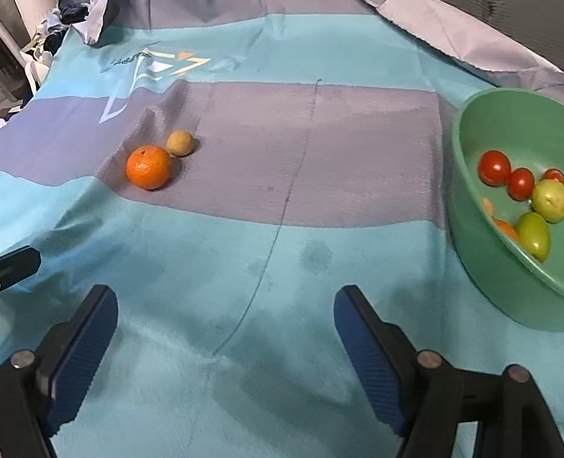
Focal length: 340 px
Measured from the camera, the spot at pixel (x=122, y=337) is 20 cm away.
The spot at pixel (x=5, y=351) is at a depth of 19 cm.
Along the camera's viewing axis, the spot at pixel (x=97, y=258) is 24 cm out.
